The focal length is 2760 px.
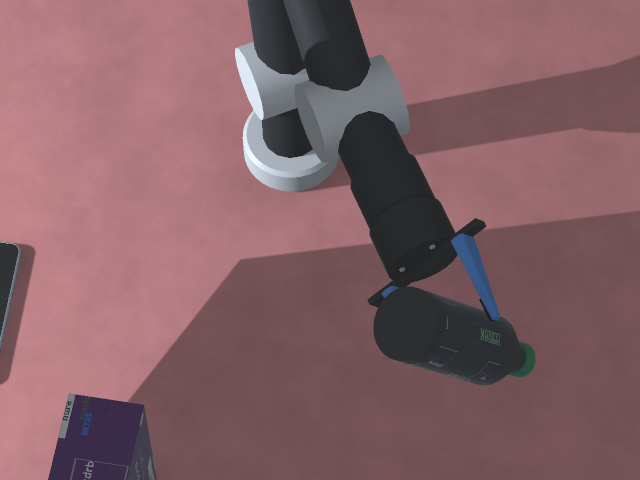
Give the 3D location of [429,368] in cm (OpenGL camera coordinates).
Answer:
(8.9, -10.4, -224.1)

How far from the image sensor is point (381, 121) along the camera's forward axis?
2369 millimetres

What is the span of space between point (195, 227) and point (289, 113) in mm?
162

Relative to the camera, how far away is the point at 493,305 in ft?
7.467

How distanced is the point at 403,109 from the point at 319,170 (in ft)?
1.064

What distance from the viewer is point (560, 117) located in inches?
108.33

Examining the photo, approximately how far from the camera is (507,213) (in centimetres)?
269.9

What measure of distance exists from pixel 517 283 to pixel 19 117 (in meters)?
0.528

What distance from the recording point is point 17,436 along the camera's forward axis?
2.593 m

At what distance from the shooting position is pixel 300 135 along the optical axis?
266.0cm

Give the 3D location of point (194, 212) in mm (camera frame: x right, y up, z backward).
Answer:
(-123, 27, -2706)

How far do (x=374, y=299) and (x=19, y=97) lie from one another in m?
0.588

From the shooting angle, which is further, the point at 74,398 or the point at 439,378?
the point at 439,378

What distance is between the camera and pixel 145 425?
8.051 ft

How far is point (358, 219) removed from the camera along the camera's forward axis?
269.9 cm

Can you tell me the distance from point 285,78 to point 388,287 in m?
0.319

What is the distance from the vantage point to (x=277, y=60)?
255.4 centimetres

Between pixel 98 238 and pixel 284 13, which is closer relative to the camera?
pixel 284 13

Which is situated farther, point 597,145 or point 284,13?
point 597,145

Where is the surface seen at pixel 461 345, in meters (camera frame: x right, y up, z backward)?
(0.115, -0.085, -2.232)

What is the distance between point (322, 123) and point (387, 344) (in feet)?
0.780
